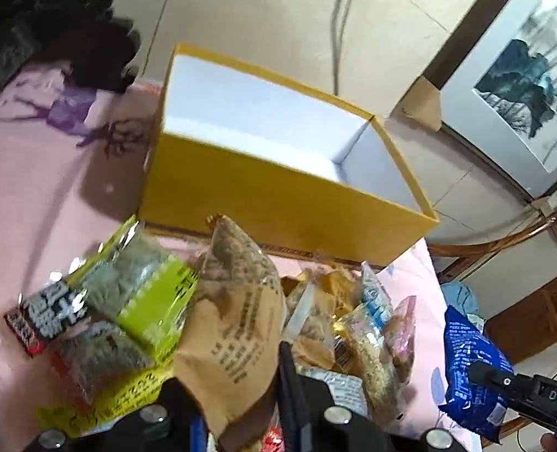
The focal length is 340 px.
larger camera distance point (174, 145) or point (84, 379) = point (174, 145)
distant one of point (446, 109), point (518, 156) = point (518, 156)
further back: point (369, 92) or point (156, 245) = point (369, 92)
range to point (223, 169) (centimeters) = 27
